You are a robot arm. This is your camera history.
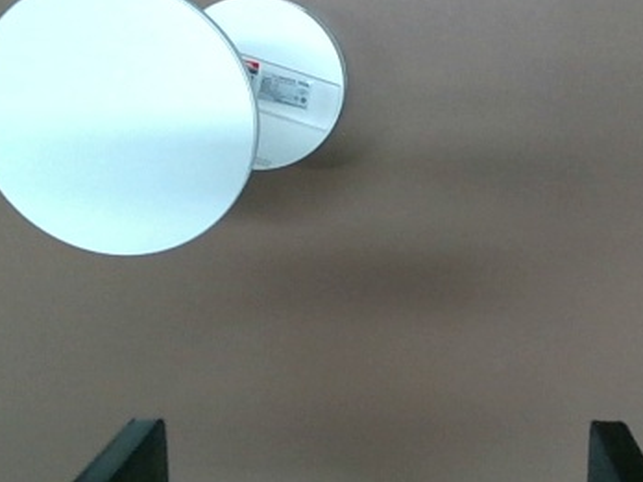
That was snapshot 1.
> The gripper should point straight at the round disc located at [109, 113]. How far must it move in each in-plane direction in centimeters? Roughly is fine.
Left by 12 cm / up by 7 cm.
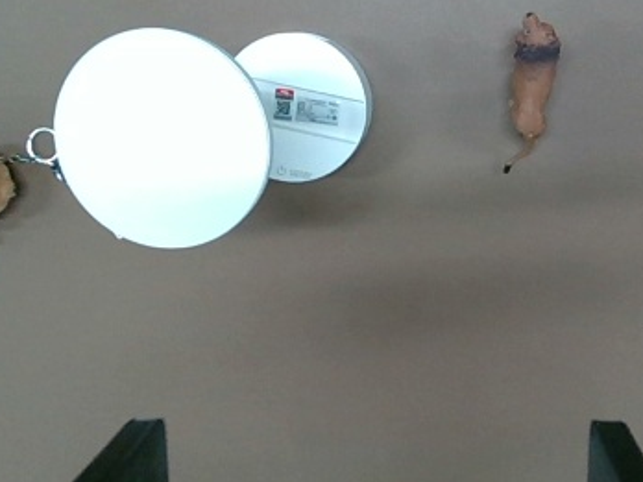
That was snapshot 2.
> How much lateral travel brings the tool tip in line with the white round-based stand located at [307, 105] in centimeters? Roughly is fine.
Left by 8 cm.
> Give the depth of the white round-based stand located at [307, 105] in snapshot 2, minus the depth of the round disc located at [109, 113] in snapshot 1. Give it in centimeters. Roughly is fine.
27 cm.
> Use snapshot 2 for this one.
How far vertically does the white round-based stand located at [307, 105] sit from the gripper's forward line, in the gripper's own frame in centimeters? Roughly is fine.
Up by 7 cm.
